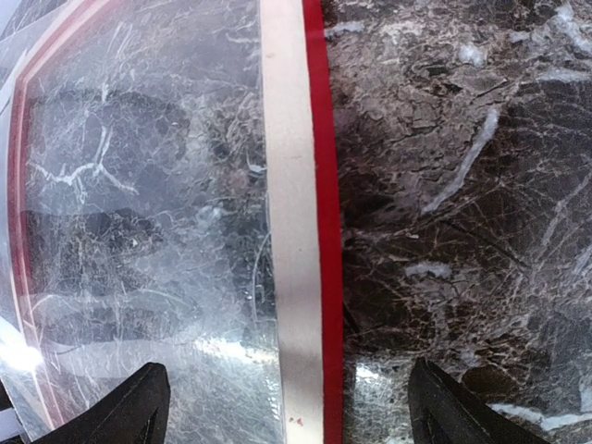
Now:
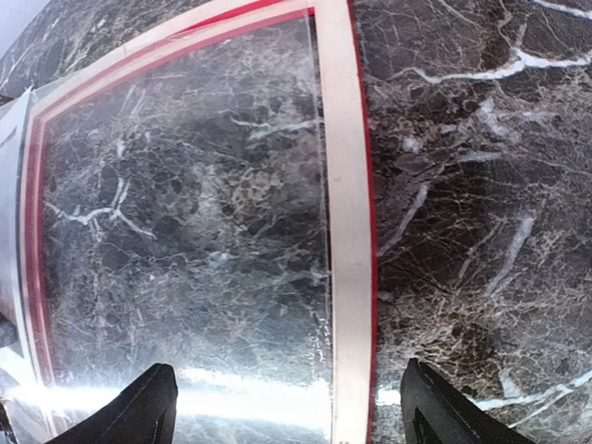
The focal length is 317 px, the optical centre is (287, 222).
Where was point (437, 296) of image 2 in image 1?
[512, 271]
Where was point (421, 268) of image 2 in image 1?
[491, 230]
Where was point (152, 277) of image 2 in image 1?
[135, 242]
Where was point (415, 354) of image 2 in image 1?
[476, 354]
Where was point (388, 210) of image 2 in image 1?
[445, 143]
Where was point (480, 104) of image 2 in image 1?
[556, 9]
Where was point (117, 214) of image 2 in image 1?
[100, 168]
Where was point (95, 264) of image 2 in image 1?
[80, 229]
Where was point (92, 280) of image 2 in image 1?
[78, 249]
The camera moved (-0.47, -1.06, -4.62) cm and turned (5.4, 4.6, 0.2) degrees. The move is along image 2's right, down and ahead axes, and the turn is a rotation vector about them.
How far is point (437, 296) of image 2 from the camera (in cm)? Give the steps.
In image 1: (512, 271)
Lens distortion: too large to triangulate
Depth ≈ 13.1 cm
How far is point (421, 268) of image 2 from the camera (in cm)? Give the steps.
In image 1: (491, 230)
Lens distortion: too large to triangulate
Depth ≈ 13.4 cm
